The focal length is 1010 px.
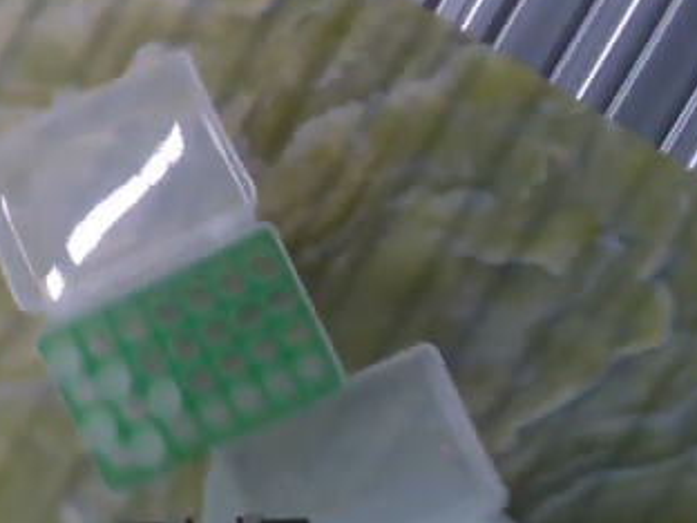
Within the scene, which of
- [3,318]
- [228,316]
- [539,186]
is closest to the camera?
[228,316]

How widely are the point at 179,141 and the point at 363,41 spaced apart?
12.2cm

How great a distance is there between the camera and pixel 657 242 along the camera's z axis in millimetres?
631

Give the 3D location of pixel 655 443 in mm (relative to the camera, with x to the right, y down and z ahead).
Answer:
(186, 111, 646)

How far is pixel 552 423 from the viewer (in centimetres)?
63.5

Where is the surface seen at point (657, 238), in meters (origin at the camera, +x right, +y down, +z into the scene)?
(0.183, -0.014, 0.631)

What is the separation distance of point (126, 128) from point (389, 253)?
17.3 centimetres

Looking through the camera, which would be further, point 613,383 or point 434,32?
point 613,383

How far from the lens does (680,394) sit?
25.36 inches

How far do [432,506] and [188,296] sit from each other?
0.805 feet

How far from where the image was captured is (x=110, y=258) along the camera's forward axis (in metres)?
0.582

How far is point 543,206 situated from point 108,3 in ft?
0.927

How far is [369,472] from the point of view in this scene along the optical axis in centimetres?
61.9

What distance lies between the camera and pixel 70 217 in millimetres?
577

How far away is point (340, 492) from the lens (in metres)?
0.618

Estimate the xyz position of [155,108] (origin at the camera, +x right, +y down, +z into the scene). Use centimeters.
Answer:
(-11.2, -8.9, 57.8)

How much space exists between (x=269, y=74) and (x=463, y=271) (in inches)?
6.49

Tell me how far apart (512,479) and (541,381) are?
0.063 meters

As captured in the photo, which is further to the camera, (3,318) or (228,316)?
(3,318)

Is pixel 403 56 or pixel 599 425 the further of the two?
pixel 599 425

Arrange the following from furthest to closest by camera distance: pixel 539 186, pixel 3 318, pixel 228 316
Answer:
1. pixel 539 186
2. pixel 3 318
3. pixel 228 316

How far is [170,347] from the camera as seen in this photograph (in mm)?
458

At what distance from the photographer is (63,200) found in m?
0.575
